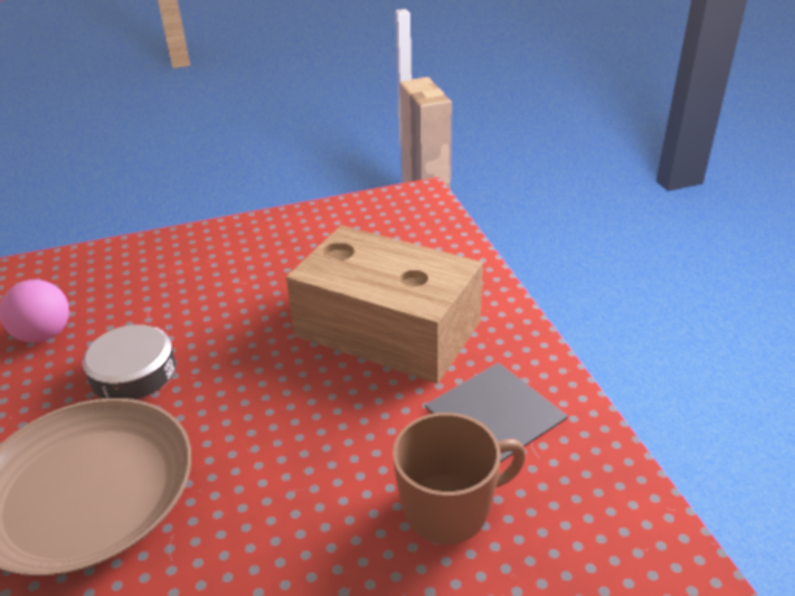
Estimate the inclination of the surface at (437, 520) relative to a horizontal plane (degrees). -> 84 deg
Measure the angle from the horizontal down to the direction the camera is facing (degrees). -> 37 deg
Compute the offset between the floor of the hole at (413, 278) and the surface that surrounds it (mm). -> 10mm
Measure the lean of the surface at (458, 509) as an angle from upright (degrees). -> 4 deg
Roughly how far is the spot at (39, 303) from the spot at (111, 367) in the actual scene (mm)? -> 121mm
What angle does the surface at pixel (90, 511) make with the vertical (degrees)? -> 90 deg
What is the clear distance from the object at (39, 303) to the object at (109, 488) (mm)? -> 119mm
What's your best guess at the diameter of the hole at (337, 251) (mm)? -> 36mm
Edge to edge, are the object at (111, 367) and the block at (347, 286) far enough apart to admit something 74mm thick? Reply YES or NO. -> YES
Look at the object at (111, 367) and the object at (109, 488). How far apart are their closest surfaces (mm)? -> 12mm
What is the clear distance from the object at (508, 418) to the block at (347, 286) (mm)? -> 17mm
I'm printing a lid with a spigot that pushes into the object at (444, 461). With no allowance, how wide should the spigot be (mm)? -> 78mm
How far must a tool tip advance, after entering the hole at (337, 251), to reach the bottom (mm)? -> 9mm
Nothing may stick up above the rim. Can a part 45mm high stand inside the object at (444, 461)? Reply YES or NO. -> YES
